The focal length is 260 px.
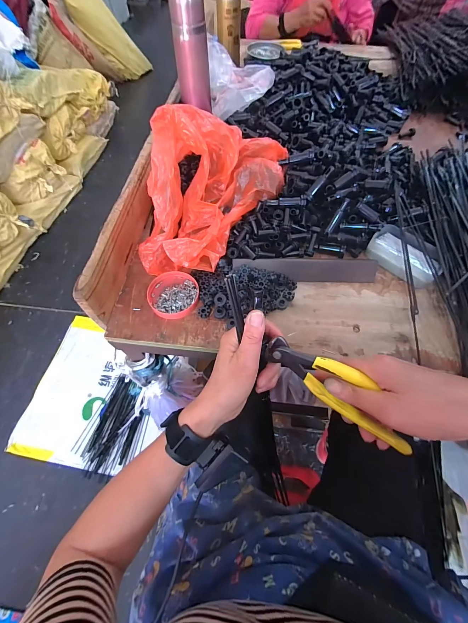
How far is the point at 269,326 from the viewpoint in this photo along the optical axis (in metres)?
0.299

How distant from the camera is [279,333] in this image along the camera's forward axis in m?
0.297

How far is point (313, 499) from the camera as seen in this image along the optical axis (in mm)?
481

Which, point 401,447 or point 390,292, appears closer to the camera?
point 401,447

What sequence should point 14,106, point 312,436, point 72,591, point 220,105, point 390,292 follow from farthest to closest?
1. point 14,106
2. point 312,436
3. point 220,105
4. point 390,292
5. point 72,591

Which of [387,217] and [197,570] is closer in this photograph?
[197,570]

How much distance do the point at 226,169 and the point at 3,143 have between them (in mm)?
1447

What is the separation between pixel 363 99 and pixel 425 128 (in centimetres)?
18.7

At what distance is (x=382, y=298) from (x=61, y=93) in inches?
81.97

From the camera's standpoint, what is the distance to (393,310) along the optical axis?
430 mm

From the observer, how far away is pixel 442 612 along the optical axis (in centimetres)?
32.8

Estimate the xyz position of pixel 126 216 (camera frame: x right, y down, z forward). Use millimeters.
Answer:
(-177, -155, 434)

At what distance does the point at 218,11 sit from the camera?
27.56 inches

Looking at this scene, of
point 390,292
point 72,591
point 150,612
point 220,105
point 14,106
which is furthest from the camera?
point 14,106

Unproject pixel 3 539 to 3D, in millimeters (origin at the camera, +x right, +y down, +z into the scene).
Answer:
(-786, 776, 901)

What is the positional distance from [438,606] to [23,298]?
5.821ft

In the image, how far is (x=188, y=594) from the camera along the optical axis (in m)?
0.320

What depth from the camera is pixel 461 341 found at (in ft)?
1.276

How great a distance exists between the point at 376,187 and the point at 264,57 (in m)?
0.802

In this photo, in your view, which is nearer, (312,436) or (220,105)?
(220,105)

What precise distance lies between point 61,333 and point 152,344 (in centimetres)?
115.5

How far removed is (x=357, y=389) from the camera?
0.240m

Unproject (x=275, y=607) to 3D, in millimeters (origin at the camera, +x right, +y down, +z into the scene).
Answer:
(43, 310, 277)
